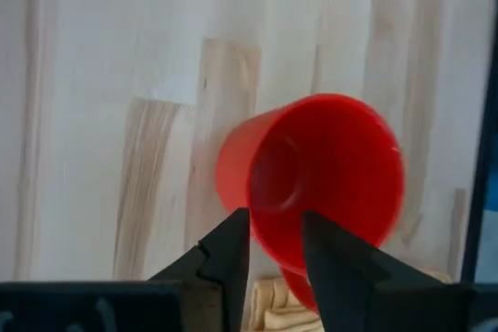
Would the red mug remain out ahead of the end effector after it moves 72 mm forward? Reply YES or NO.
YES.

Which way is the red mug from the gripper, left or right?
Right.

